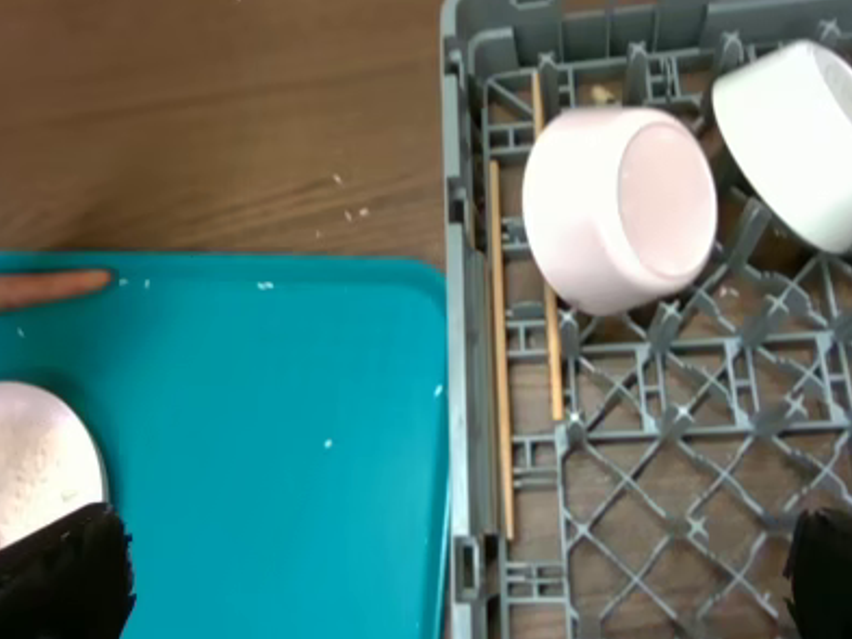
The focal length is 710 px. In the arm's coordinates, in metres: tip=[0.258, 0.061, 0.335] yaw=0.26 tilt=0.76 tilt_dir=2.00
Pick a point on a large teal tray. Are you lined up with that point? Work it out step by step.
Large teal tray: at (256, 395)
Going straight down, the gripper lands at: (549, 525)
Offset right in the picture ≈ -0.196 m
Offset up in the picture ≈ 0.081 m
Picture right, in the arm's axes = (cos(yaw), sin(yaw)) = (cos(0.26), sin(0.26)) = (0.966, 0.257)
Picture up, in the arm's axes = (-sin(yaw), cos(yaw)) = (-0.257, 0.966)
Move = offset right × picture right + offset up × picture up = -0.196 × (0.966, 0.257) + 0.081 × (-0.257, 0.966) = (-0.210, 0.028) m
New position = tip + move = (0.258, 0.061) + (-0.210, 0.028) = (0.048, 0.089) m
Distance to move = √((-0.210)² + 0.028²) = 0.212 m
Lined up (within 0.02 m)? 0.212 ≥ 0.02, so no
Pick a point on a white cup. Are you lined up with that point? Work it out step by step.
White cup: at (618, 174)
Going straight down, the gripper lands at: (549, 525)
Offset right in the picture ≈ 0.043 m
Offset up in the picture ≈ 0.165 m
Picture right, in the arm's axes = (cos(yaw), sin(yaw)) = (cos(0.26), sin(0.26)) = (0.966, 0.257)
Picture up, in the arm's axes = (-sin(yaw), cos(yaw)) = (-0.257, 0.966)
Move = offset right × picture right + offset up × picture up = 0.043 × (0.966, 0.257) + 0.165 × (-0.257, 0.966) = (-0.001, 0.170) m
New position = tip + move = (0.258, 0.061) + (-0.001, 0.170) = (0.257, 0.231) m
Distance to move = √((-0.001)² + 0.170²) = 0.170 m
Lined up (within 0.02 m)? 0.170 ≥ 0.02, so no
